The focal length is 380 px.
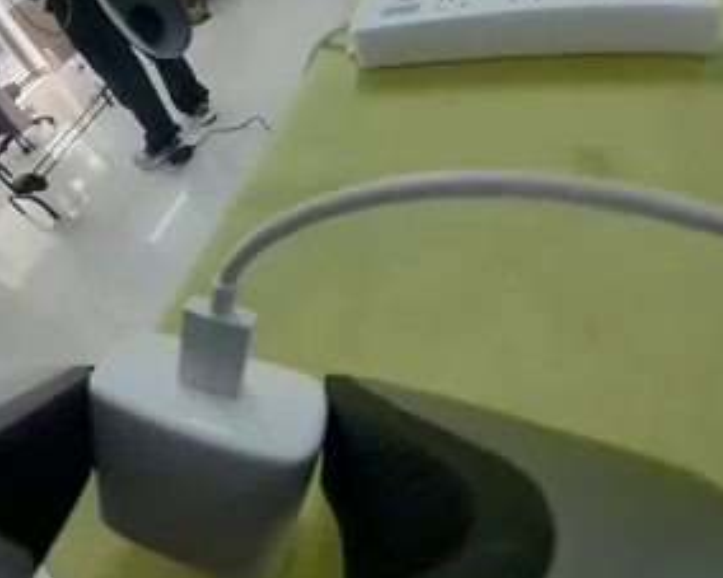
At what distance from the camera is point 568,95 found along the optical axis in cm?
17.9

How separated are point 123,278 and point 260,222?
1.379 meters

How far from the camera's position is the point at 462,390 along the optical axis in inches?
5.31

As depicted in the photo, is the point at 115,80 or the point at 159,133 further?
the point at 159,133

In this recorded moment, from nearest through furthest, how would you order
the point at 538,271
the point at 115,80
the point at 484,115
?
the point at 538,271
the point at 484,115
the point at 115,80

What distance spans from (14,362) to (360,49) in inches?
68.59

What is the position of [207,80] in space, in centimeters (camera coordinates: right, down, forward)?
(-84.8, -121.6, 189.5)

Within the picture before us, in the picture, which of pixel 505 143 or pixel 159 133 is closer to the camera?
pixel 505 143

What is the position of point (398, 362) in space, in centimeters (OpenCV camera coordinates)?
(1.3, 2.5, 14.3)

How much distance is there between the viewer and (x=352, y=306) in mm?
155

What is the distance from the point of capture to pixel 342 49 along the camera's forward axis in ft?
0.809

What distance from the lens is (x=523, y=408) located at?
5.05 inches

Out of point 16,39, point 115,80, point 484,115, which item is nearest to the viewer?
point 484,115

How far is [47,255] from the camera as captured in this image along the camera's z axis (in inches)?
56.25

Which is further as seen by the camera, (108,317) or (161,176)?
(161,176)

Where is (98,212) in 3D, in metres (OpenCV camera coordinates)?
(-1.227, -0.318, 1.503)

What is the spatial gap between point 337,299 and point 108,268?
1.521m

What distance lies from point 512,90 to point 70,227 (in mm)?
1978

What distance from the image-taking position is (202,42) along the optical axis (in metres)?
2.234

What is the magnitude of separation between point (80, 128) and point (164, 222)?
1538 millimetres

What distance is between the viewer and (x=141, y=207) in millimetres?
1455

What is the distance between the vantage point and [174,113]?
5.794 feet

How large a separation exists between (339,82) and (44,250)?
1937 millimetres
